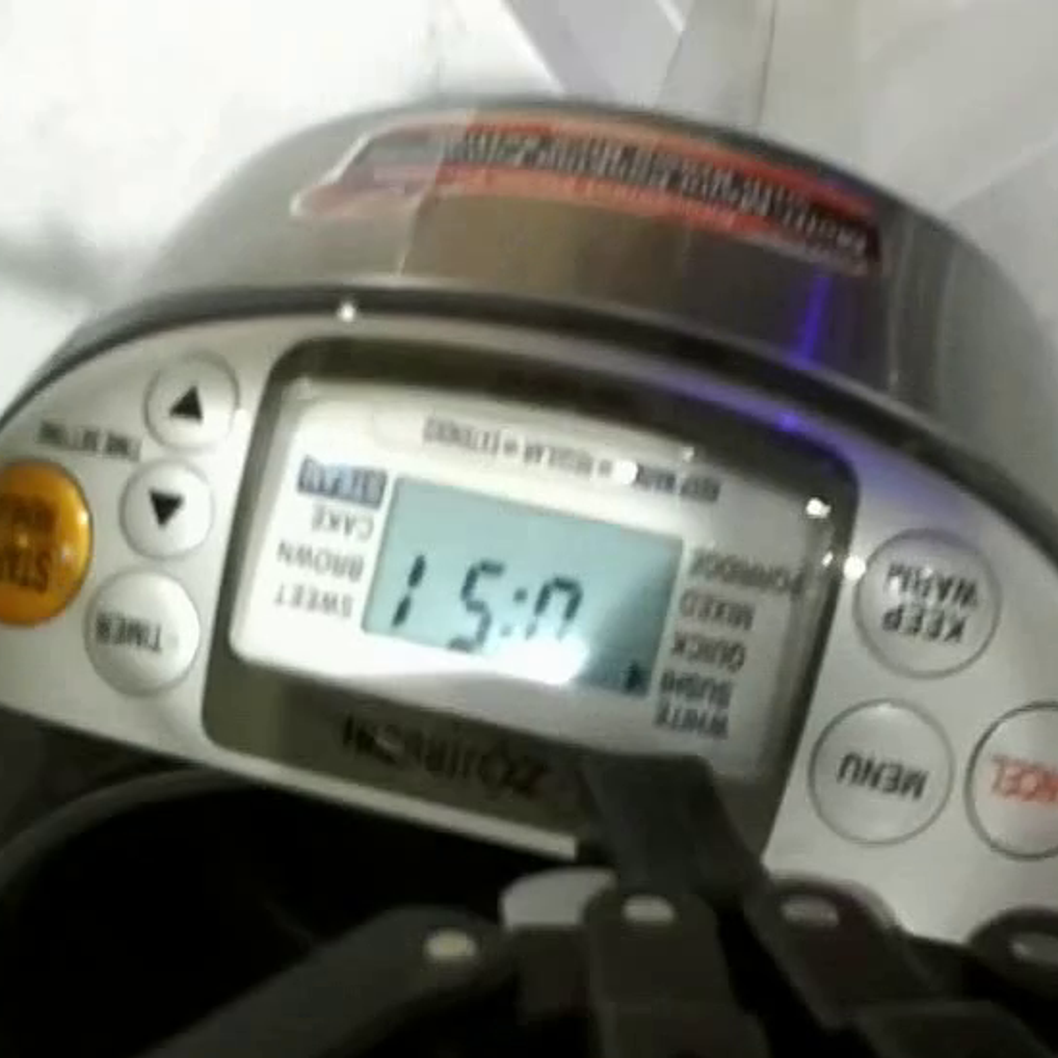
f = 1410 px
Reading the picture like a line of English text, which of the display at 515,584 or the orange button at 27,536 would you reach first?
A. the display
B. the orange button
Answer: B
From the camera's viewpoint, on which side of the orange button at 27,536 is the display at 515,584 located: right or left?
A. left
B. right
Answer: B
